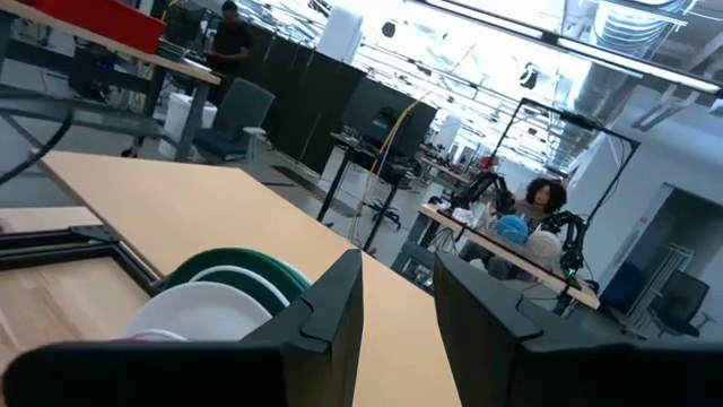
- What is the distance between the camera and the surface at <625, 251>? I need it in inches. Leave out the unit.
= 191.6
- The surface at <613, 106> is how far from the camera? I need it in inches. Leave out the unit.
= 185.5
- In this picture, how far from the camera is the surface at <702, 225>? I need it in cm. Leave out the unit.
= 446.5
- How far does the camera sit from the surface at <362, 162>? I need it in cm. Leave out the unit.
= 288.8
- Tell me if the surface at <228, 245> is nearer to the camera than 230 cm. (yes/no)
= Yes
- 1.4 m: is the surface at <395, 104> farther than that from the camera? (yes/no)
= Yes
